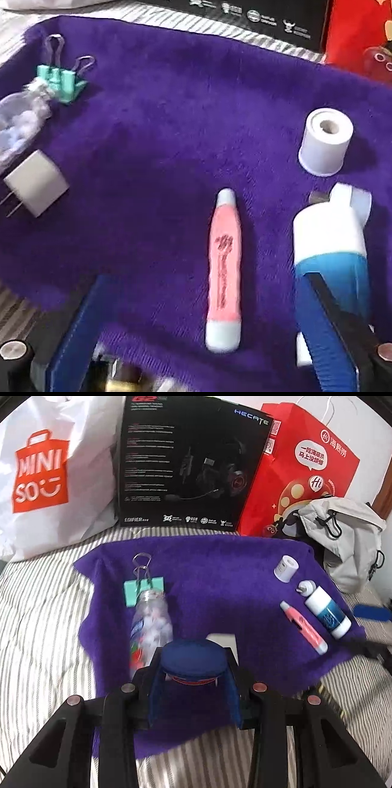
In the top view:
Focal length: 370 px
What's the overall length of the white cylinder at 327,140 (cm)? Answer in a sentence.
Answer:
The object referred to as the white cylinder at 327,140 is roughly 4.3 cm long.
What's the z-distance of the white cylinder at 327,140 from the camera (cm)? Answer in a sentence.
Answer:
Seen from the camera, the white cylinder at 327,140 lies at a depth of 20.0 cm.
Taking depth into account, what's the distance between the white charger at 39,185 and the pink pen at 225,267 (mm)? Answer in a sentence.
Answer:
The real-world distance between the white charger at 39,185 and the pink pen at 225,267 is approximately 118 mm.
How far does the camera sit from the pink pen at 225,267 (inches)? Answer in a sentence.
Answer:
In this image, the depth of the pink pen at 225,267 is roughly 7.1 in.
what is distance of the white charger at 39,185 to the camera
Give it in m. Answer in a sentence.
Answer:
The distance from the camera to the white charger at 39,185 is 0.205 m.
